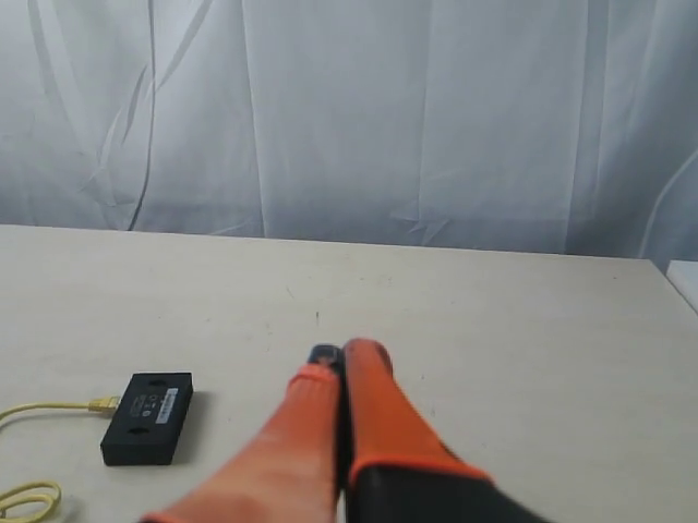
Q1. the camera and the point at [326, 46] less than 2000 millimetres apart? Format: JSON
A1. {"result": true}

Q2. the point at [141, 266] or the point at [473, 339] nearer to camera
Format: JSON
A2. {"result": "point at [473, 339]"}

Q3. depth from camera for the point at [160, 174]
(in mm) Format: JSON
A3. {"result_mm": 825}

Q4. Of the two, the point at [515, 305] and the point at [374, 361], which is closest to the camera? Format: JSON
A4. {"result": "point at [374, 361]"}

Q5. Determine whether the point at [25, 277] is located at a distance greater than 1700 millimetres from the camera. Format: JSON
A5. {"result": false}

Q6. Measure the point at [374, 361] to the point at [141, 266], straight line. (in mm) Format: JSON
A6. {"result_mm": 660}

